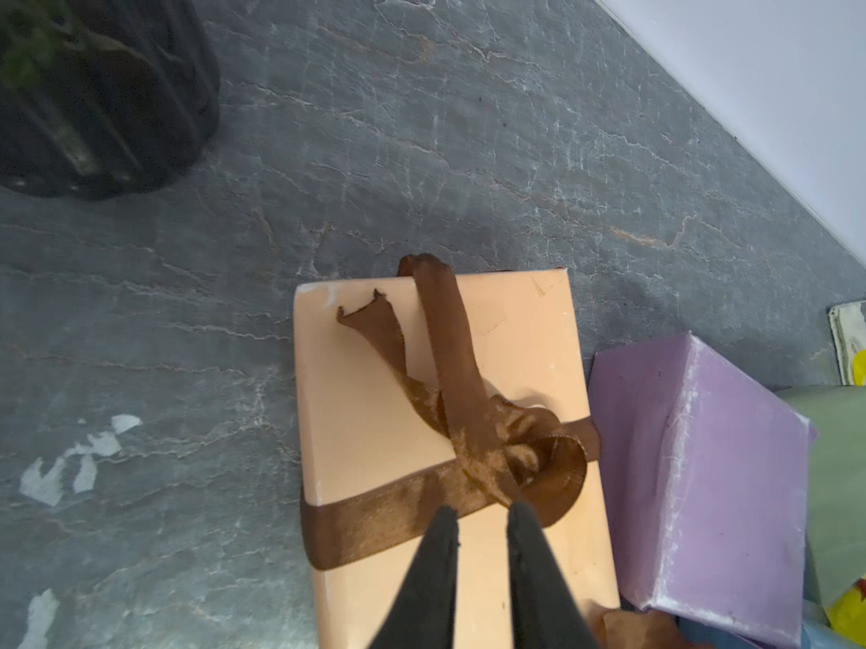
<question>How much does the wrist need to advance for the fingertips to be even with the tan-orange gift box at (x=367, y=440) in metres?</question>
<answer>0.037</answer>
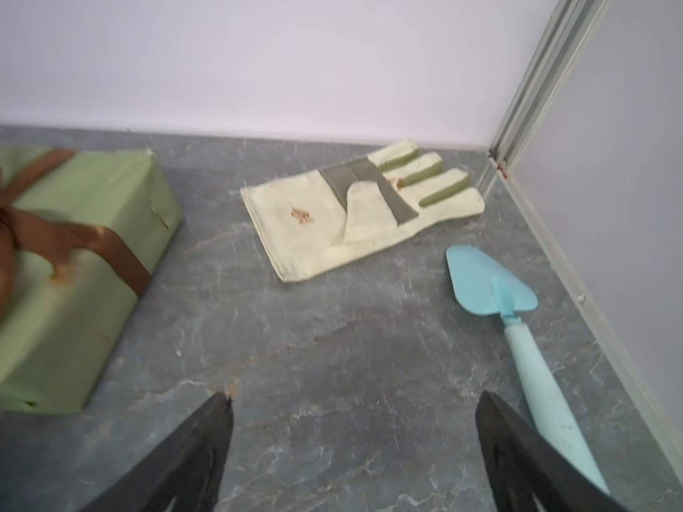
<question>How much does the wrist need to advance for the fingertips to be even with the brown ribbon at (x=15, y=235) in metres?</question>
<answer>0.095</answer>
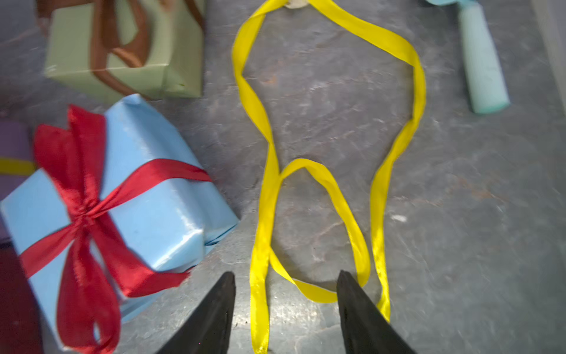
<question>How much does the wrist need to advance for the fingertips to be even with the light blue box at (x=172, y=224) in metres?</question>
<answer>0.051</answer>
